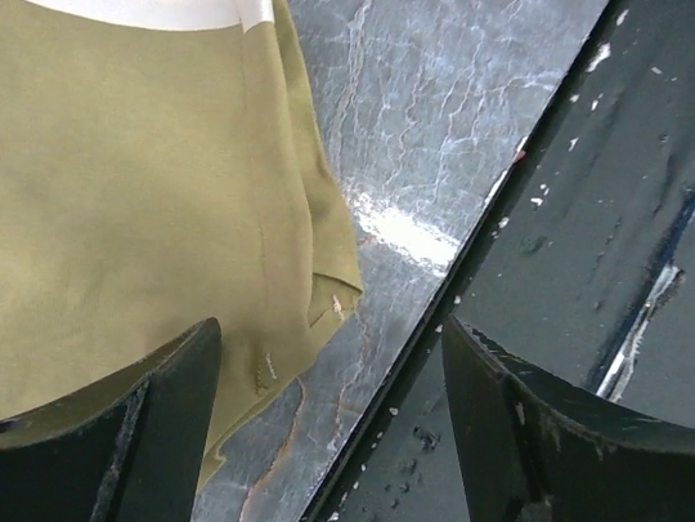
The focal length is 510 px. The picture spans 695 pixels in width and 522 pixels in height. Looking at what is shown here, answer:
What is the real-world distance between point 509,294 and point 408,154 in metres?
0.061

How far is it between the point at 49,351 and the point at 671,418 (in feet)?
0.700

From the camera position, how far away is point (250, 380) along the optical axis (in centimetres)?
16.1

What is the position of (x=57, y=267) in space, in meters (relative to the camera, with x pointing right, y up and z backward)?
(-0.090, -0.002, -0.154)

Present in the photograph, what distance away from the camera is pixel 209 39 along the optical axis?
16.2 centimetres

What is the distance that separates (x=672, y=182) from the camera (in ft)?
0.619

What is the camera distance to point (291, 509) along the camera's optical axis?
0.168 meters

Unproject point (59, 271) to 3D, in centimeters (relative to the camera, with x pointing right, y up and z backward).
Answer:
(-9.0, -0.3, -15.4)

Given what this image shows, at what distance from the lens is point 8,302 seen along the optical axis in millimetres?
151

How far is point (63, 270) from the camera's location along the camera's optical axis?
15.4 cm

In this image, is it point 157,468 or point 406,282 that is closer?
point 157,468

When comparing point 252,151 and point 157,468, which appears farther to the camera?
point 252,151

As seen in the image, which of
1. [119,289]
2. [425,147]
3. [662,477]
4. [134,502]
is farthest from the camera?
[425,147]

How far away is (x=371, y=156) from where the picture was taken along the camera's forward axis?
17.6 centimetres

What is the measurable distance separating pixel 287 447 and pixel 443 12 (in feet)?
0.531

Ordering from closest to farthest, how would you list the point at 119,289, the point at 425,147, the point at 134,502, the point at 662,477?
1. the point at 662,477
2. the point at 134,502
3. the point at 119,289
4. the point at 425,147

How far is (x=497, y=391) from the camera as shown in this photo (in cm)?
10.1

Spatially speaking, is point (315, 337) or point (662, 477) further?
point (315, 337)

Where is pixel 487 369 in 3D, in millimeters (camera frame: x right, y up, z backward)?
(30, -23, -107)

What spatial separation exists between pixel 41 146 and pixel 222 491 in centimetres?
12.5

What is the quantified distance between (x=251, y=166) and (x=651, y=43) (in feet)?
0.511

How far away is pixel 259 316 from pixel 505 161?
102 mm

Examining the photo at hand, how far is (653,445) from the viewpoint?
6.1 cm
